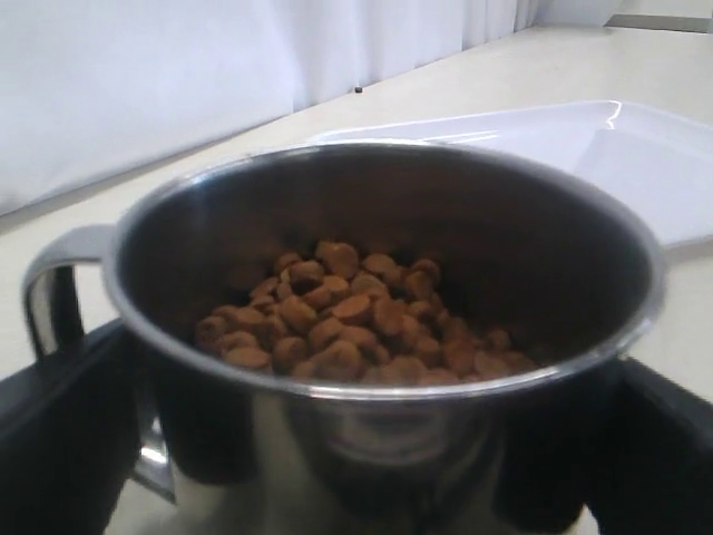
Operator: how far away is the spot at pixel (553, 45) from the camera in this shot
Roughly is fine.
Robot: About 73 cm
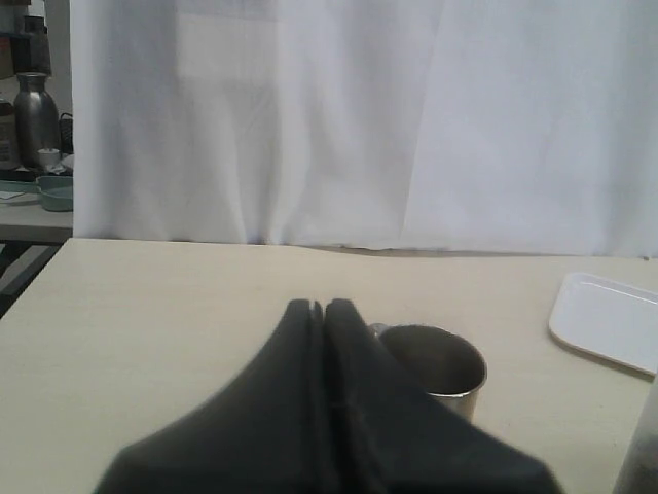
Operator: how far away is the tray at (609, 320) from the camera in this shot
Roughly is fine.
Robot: About 59 cm
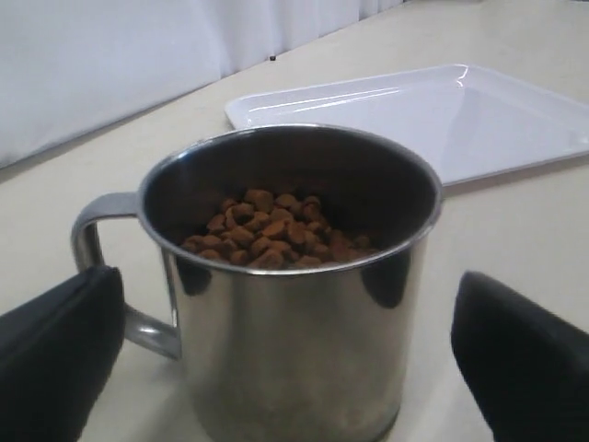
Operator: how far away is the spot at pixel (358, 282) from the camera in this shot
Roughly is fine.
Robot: About 10 cm
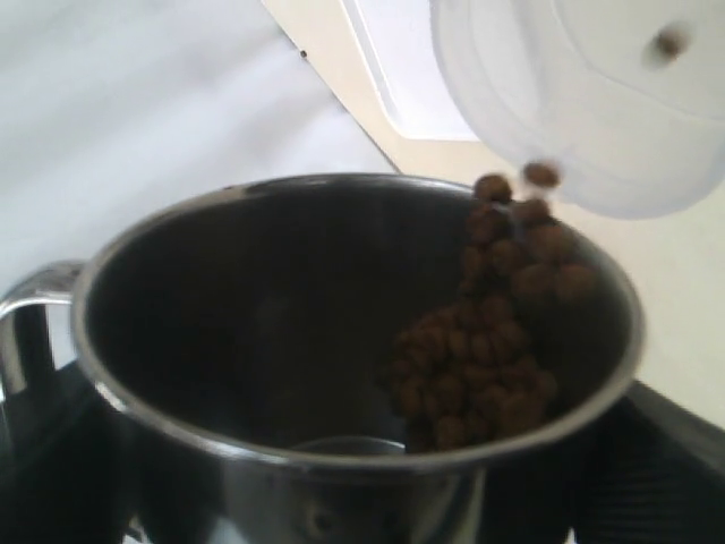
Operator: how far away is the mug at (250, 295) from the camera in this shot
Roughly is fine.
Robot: About 14 cm
